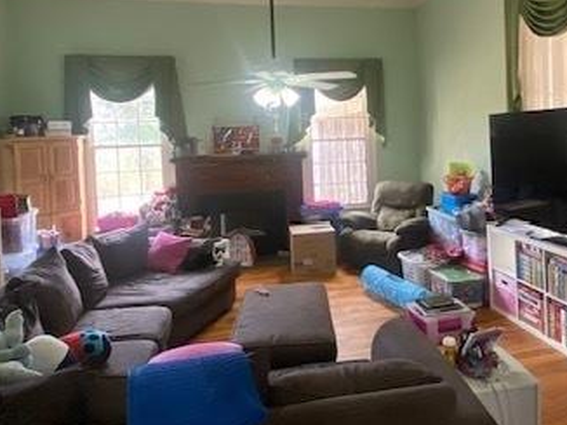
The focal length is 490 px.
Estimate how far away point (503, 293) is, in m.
3.83
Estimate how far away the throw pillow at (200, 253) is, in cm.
395.5
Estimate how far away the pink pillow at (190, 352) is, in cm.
152.3
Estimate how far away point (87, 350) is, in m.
2.19
